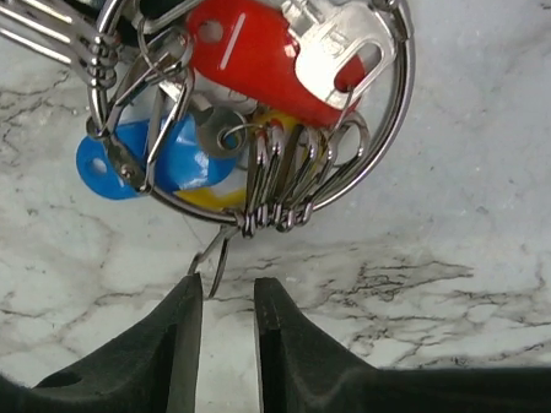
The range from the camera to pixel <317, 119> is 13.1 cm.
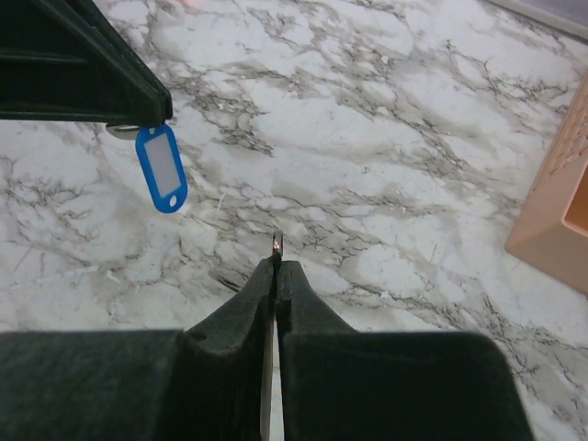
The range from the camera to the peach desk organiser @ <556, 211> is 28.8 cm.
